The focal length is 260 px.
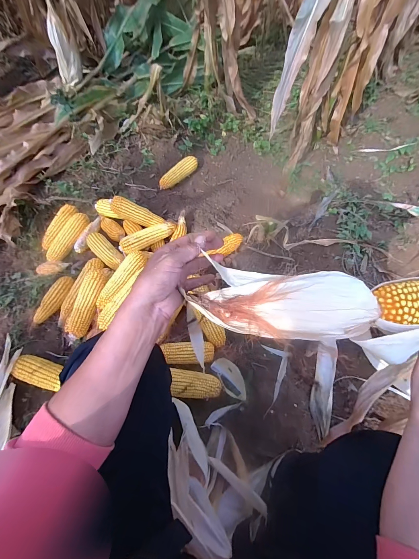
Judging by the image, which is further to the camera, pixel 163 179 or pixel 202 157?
pixel 202 157

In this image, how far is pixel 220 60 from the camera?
3.890ft

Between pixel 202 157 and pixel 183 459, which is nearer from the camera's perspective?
pixel 183 459

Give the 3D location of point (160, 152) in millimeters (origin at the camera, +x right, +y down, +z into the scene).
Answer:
(-218, -562, 1141)

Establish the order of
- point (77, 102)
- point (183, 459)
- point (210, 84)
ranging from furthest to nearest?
point (210, 84)
point (77, 102)
point (183, 459)

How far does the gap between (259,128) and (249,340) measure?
108.9cm

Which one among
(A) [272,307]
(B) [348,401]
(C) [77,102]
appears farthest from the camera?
(C) [77,102]

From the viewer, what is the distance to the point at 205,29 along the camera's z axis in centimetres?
111.7

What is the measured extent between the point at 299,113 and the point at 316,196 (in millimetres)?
347

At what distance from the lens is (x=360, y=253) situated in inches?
35.31

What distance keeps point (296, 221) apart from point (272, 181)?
25.0 cm

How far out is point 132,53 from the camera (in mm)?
1373

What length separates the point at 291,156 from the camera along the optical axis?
112.2 cm

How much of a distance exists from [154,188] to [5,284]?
639 millimetres

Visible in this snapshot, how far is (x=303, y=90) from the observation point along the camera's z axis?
0.978 m

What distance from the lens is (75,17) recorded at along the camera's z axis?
3.920 feet

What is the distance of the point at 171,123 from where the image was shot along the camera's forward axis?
1.220m

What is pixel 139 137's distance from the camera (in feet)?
3.938

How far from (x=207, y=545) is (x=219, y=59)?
1.653 m

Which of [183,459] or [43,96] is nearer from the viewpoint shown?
[183,459]

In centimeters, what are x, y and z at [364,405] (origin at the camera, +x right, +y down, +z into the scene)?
(35.6, 28.9, 59.2)

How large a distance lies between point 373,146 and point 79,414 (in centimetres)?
151.0

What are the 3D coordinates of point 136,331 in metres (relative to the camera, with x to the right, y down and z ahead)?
(-0.082, 0.059, 0.291)
